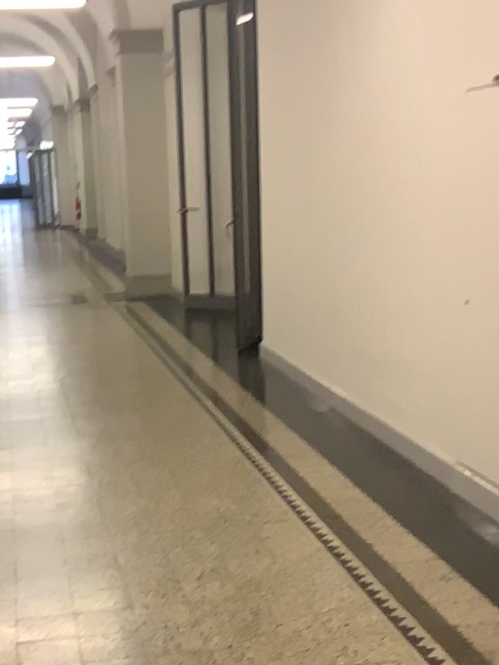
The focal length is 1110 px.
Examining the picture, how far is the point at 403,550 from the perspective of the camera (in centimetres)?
424

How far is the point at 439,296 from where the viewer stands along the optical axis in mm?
5053

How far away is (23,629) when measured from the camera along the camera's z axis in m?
3.56

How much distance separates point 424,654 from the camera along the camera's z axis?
3.36 m

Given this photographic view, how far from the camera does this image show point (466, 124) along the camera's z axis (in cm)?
477

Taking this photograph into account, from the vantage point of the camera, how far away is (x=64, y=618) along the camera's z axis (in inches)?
143

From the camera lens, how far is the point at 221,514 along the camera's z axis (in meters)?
4.68

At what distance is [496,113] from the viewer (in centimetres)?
450
